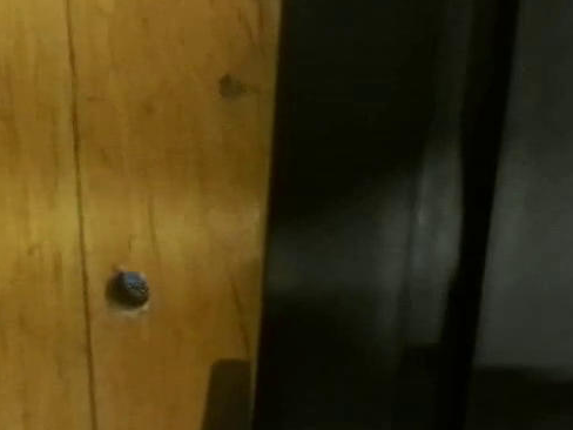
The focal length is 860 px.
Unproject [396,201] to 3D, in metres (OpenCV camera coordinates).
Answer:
(0.017, -0.002, 0.136)

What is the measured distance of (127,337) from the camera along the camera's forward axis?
0.609 feet

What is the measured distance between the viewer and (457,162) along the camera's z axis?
139 millimetres

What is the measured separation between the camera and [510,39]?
13.2 cm

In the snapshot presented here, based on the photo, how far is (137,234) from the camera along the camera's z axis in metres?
0.18

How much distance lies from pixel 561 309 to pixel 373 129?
43 millimetres

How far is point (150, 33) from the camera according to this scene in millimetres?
179

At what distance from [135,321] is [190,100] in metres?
0.05

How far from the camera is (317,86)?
13.1 cm

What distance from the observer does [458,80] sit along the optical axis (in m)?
0.14

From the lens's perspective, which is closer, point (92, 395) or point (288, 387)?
point (288, 387)

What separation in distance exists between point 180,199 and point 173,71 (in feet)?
0.09

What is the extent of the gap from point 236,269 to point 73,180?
3.9 cm

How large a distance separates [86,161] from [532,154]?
0.09m

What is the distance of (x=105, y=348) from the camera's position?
0.19m

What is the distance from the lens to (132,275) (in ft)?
0.60

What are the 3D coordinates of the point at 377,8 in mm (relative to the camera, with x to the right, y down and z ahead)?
(13, -30, 130)

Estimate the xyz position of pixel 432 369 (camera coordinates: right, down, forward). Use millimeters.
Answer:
(25, 26, 146)

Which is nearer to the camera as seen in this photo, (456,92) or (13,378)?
(456,92)

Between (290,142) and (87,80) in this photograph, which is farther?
(87,80)

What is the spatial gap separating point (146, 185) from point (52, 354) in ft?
0.14
